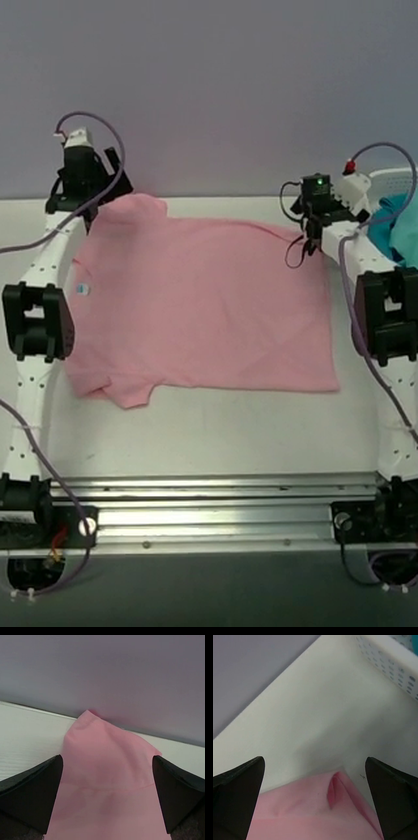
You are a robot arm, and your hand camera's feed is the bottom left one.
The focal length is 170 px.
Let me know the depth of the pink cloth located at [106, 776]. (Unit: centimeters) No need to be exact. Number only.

24

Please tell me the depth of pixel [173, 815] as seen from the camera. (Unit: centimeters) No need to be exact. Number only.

10

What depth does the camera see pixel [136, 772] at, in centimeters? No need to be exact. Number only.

25

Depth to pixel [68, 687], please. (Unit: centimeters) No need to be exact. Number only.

18

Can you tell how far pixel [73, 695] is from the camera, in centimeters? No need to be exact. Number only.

20

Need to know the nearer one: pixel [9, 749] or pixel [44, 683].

pixel [44, 683]

